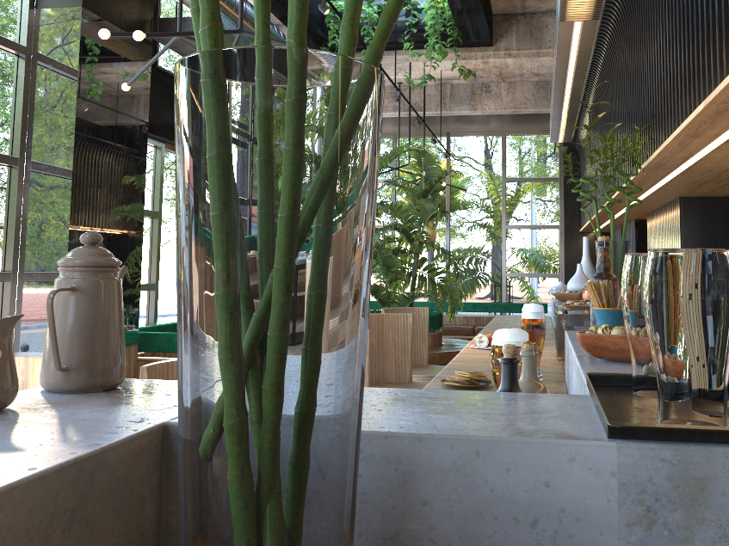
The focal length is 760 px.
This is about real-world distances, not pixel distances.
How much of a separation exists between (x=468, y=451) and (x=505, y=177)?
488 inches

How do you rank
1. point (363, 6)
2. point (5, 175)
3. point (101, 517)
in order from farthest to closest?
1. point (363, 6)
2. point (5, 175)
3. point (101, 517)

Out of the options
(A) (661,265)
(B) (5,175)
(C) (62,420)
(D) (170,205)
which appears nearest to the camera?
(A) (661,265)

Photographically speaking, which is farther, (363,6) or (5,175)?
(363,6)

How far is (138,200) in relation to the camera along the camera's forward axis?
21.2 ft

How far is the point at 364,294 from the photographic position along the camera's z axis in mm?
707

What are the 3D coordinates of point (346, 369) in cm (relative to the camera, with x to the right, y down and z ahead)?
(-2, 8, 69)

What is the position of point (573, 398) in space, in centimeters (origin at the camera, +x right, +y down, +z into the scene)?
(30, 18, 110)

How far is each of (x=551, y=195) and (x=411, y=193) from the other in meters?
4.03

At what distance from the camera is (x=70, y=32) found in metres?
5.56

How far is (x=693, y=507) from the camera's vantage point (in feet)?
2.64

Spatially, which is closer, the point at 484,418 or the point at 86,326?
the point at 484,418

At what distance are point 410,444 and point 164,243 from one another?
7.29 metres

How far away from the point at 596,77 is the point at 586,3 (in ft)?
18.6

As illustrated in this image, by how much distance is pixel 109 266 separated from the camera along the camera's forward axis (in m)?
1.17

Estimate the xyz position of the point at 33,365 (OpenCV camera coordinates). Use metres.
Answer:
(-2.31, 0.63, 5.60)

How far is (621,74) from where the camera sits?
6061 millimetres

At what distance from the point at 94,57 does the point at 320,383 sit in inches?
224

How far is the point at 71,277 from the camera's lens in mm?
1152

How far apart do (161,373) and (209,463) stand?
160 centimetres

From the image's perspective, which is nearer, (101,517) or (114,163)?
(101,517)

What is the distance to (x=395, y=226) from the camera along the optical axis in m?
9.31

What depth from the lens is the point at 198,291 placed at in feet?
2.20
